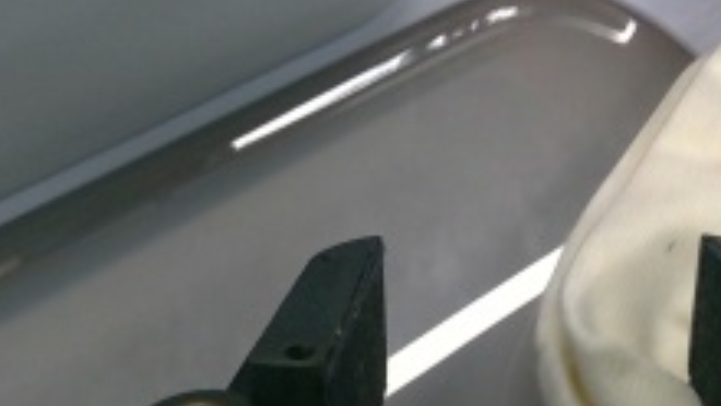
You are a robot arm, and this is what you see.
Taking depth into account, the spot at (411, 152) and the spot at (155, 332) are 2.5 inches apart.
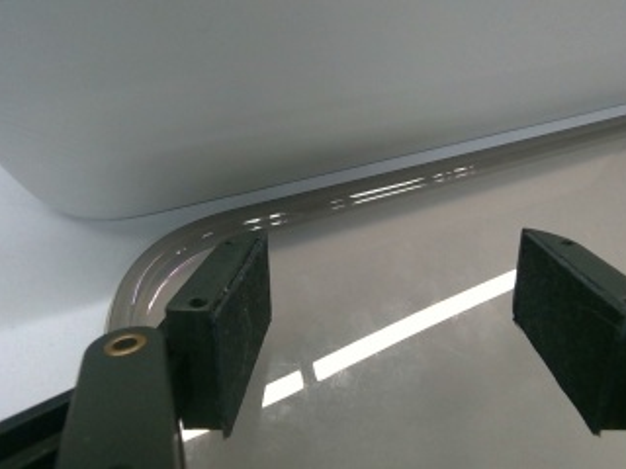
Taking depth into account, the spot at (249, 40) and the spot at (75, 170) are 2.3 inches apart.
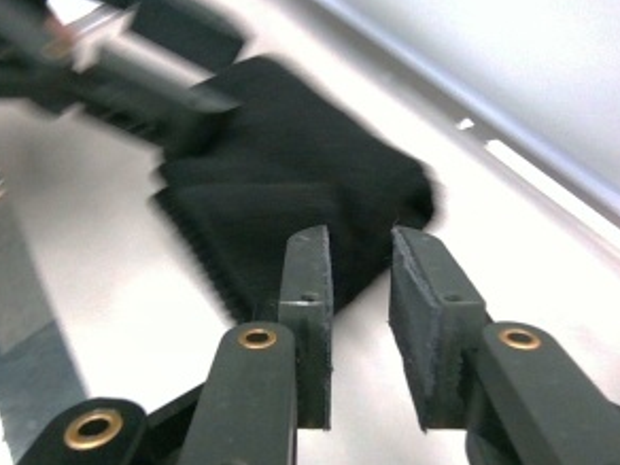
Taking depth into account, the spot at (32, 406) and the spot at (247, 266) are 3.7 inches apart.
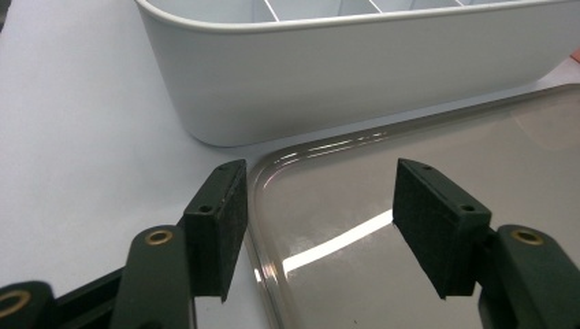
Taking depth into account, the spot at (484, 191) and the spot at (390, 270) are 3.3 inches apart.
